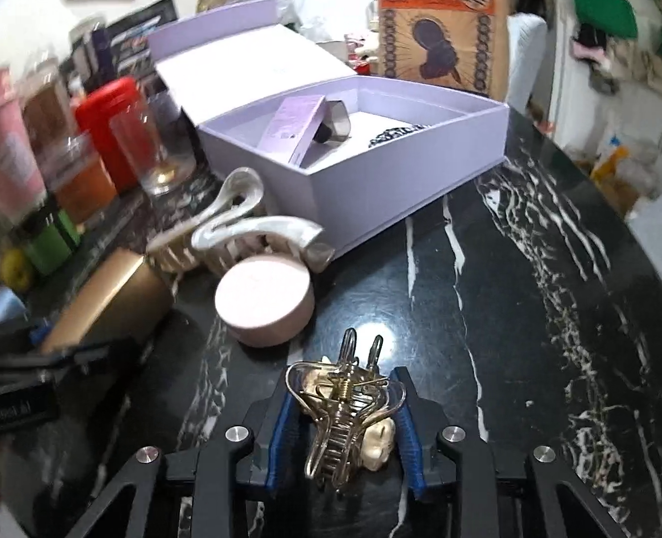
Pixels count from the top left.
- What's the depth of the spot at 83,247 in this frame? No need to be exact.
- About 0.27 meters
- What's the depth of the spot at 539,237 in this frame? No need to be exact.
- About 0.18 meters
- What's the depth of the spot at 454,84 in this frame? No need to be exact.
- About 0.30 meters
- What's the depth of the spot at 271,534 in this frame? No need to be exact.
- About 0.08 meters
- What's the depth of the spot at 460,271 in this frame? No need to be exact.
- About 0.17 meters
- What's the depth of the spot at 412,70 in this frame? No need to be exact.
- About 0.32 meters
